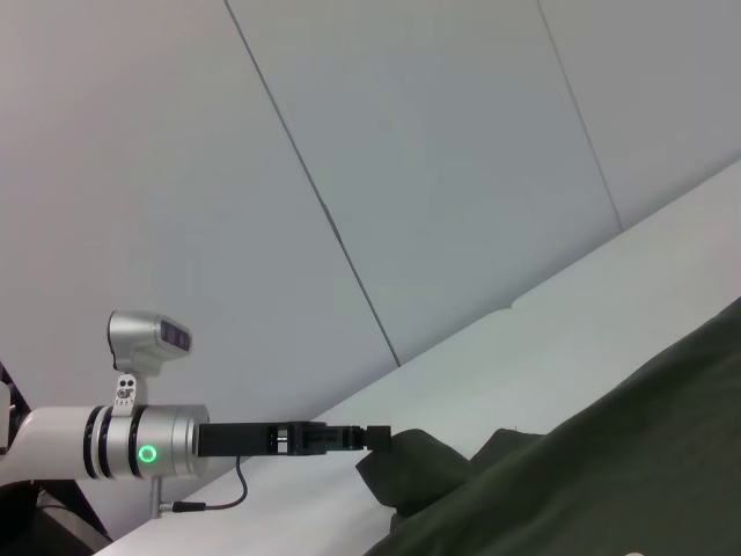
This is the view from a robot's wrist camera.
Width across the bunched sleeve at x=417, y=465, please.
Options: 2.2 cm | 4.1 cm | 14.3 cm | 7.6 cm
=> 7.6 cm
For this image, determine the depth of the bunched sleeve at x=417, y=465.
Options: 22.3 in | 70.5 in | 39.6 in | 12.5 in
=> 22.3 in
